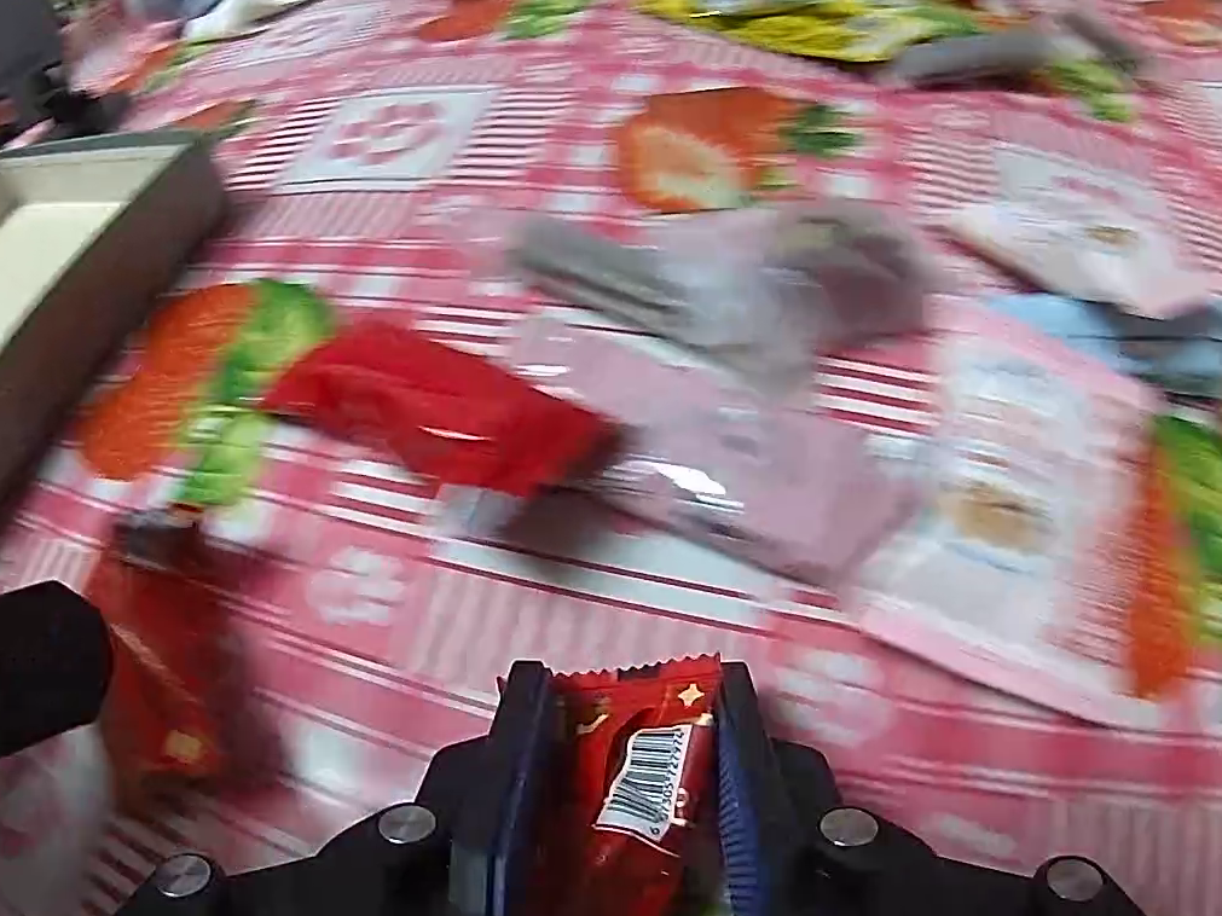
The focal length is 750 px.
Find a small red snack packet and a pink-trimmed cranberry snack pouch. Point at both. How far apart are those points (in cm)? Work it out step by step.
Small red snack packet: pixel (464, 422), depth ≈ 13.7 cm
Pink-trimmed cranberry snack pouch: pixel (1008, 580), depth ≈ 12.2 cm
Difference across the image ≈ 10.3 cm
Depth difference = 13.7 − 12.2 = 1.5 cm
Distance = √(difference across the image² + depth difference²) = √(10.3² + 1.5²) = 10.4 cm
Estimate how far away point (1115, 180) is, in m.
0.208
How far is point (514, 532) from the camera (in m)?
0.153
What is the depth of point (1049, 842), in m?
0.109
